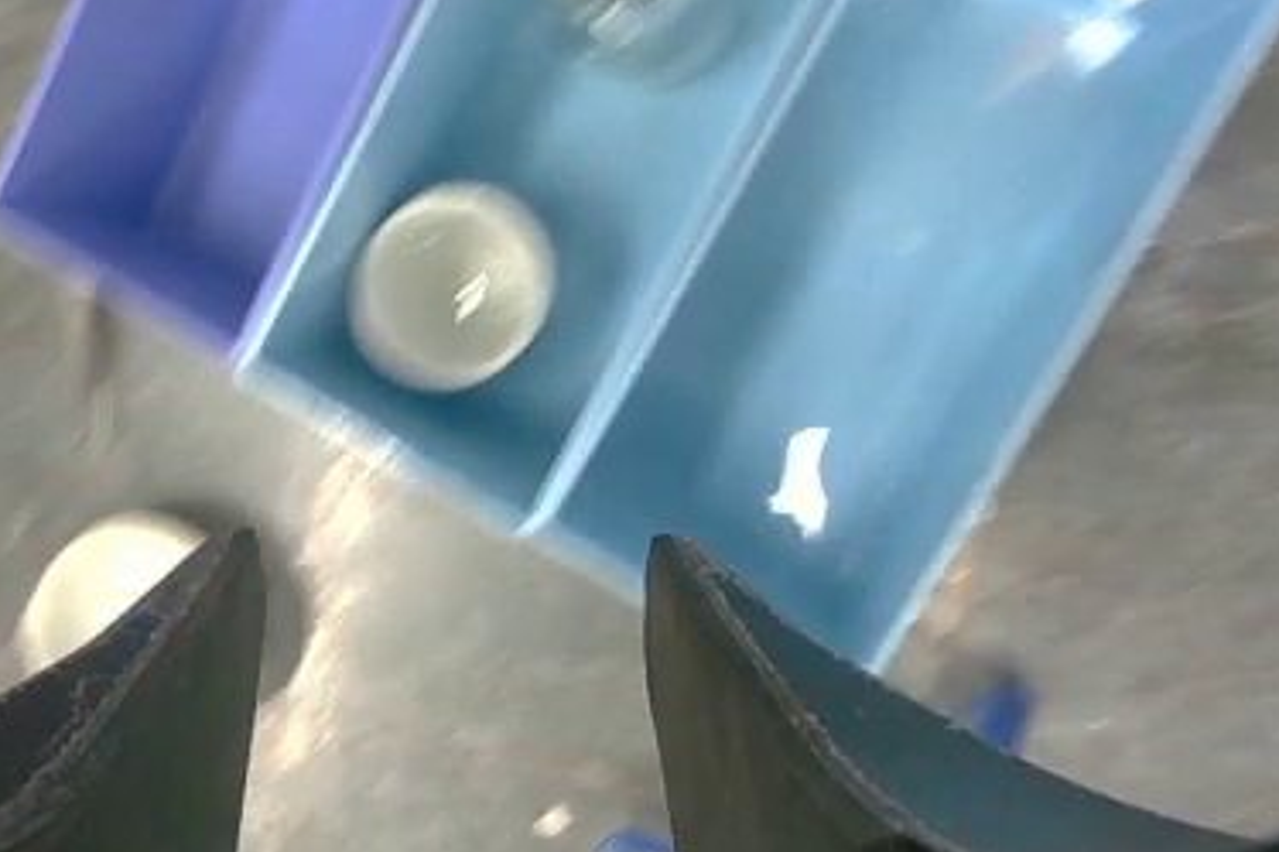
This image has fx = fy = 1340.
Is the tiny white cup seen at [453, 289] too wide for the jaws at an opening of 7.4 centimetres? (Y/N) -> N.
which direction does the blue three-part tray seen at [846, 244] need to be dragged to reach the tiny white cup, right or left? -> Left.
